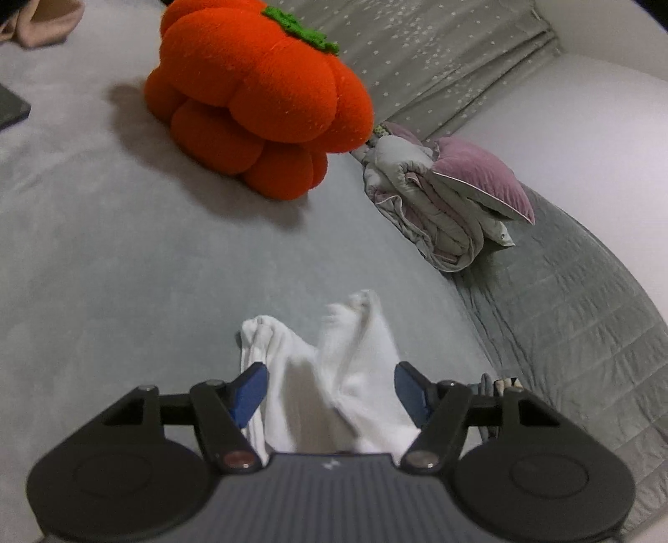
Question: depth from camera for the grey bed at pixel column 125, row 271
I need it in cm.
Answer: The depth is 20.6 cm.

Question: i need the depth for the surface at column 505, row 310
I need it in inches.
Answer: Looks like 41.1 in.

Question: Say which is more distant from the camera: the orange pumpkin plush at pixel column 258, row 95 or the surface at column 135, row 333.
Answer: The orange pumpkin plush at pixel column 258, row 95 sits farther back.

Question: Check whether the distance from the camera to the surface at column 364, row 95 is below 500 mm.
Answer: Yes

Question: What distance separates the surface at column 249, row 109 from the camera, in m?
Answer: It's about 0.302 m away.

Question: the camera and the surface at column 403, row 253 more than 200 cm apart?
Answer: No

